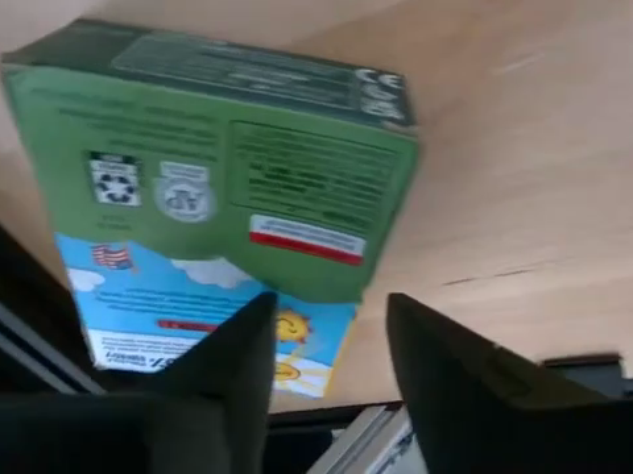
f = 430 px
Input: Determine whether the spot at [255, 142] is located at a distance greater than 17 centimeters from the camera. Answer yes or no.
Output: No.
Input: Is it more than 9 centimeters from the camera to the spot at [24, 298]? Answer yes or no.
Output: Yes.
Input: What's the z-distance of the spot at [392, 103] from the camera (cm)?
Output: 7.6 centimeters.
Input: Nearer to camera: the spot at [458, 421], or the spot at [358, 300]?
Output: The spot at [458, 421].
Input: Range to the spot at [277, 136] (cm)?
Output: 7.0 centimeters.
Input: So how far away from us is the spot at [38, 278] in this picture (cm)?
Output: 13.6 centimeters.
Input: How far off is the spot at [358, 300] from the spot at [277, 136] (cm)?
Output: 4.4 centimeters.
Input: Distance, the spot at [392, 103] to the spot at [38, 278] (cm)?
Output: 12.7 centimeters.
